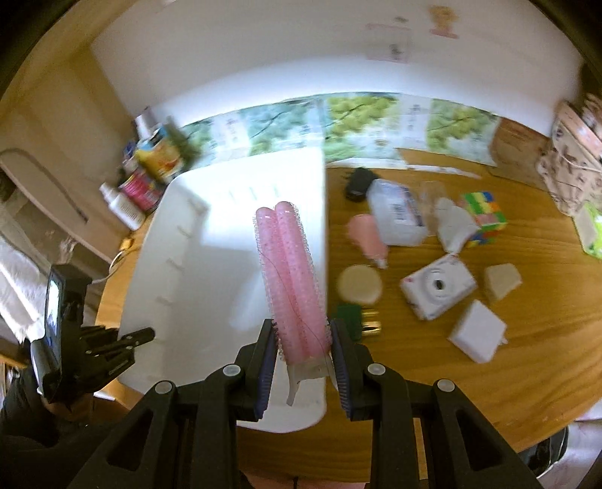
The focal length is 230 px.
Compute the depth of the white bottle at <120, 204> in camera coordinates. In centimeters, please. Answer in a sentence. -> The distance between the lens and the white bottle at <120, 204> is 35.3 cm.
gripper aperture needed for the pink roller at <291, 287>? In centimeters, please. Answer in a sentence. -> The width across the pink roller at <291, 287> works out to 2.5 cm.
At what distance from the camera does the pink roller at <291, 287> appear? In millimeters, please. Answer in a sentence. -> Looking through the camera, the pink roller at <291, 287> is about 114 mm away.
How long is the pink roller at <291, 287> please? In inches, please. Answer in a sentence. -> Physically, the pink roller at <291, 287> is about 3.1 in in length.
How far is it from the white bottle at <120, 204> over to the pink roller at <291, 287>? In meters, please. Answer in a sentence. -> distance from the white bottle at <120, 204> to the pink roller at <291, 287> is roughly 0.464 m
